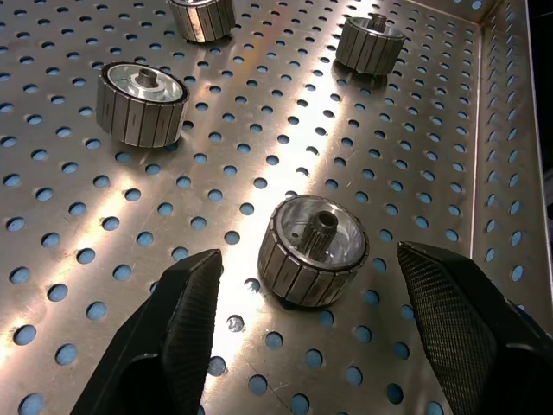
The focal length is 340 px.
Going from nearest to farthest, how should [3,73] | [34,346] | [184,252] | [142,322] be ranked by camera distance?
1. [142,322]
2. [34,346]
3. [184,252]
4. [3,73]

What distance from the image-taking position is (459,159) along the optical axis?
19.1 cm

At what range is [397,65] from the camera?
23.2 centimetres

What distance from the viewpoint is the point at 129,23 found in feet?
0.671

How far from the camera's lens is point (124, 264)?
12.3 cm

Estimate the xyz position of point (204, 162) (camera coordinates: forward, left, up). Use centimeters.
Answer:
(15.7, 3.3, 2.2)

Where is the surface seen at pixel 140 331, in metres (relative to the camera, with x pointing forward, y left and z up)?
(0.065, 0.026, -0.023)

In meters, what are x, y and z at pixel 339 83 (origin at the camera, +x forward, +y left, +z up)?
(0.210, -0.038, 0.078)

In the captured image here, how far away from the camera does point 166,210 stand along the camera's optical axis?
0.140 meters

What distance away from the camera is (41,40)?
18.2 centimetres

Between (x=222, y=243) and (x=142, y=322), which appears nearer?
(x=142, y=322)

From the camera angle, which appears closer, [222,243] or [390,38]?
[222,243]

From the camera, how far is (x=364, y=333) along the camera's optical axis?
0.404 ft

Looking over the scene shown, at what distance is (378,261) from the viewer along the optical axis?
0.143 meters

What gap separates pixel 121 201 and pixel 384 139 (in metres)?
0.136

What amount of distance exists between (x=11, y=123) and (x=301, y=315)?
0.489 feet

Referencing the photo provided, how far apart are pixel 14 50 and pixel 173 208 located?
0.129 m

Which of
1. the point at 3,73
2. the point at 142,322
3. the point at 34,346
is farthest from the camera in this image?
the point at 3,73

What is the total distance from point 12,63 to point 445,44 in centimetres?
28.5

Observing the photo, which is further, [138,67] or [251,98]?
[251,98]

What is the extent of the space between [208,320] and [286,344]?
3.8 centimetres

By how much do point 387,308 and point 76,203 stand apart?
128 millimetres

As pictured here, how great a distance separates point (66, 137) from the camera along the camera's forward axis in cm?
15.0
